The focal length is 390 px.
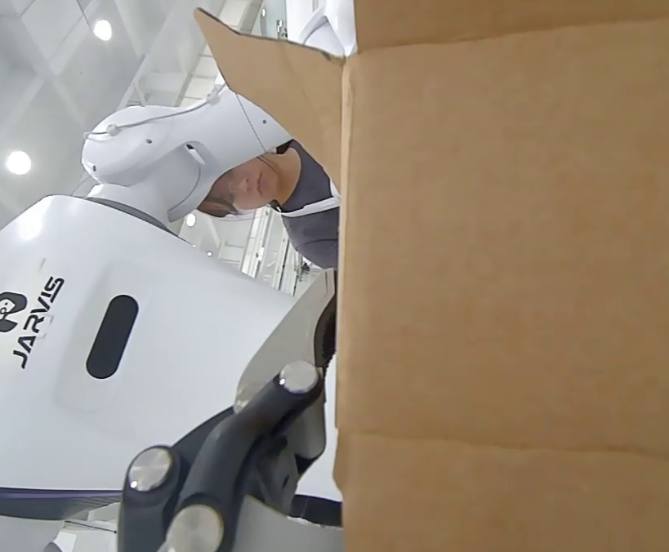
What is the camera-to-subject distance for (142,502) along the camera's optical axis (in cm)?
6.8

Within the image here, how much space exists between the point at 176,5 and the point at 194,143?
263.75 inches

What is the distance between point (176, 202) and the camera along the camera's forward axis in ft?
1.63

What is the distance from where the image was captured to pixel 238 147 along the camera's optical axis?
1.596 ft

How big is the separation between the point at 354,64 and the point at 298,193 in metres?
0.85

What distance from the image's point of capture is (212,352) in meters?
0.37

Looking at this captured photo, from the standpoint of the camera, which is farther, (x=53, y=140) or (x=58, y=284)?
(x=53, y=140)

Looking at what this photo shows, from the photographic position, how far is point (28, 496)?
30.8 cm

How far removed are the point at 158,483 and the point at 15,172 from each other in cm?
535.5

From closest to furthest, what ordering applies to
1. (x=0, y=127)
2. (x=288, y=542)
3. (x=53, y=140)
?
(x=288, y=542), (x=0, y=127), (x=53, y=140)

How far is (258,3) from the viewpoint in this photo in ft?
20.08

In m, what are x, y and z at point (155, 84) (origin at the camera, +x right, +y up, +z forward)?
(-2.590, 2.749, 5.546)

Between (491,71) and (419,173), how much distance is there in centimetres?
2.4

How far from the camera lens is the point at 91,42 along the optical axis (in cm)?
464.1

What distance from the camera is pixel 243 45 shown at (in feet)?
0.35

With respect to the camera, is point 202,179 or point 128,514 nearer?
point 128,514

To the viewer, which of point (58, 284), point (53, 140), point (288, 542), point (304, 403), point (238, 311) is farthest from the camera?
point (53, 140)

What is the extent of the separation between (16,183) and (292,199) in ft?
15.29

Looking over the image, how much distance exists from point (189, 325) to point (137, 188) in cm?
20.0

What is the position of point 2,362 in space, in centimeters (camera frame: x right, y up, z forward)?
(-24.7, -6.4, 29.0)

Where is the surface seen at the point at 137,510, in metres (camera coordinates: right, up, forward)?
(-0.034, -0.040, 0.068)

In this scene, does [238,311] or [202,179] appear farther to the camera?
[202,179]

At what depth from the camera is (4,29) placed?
3826 millimetres
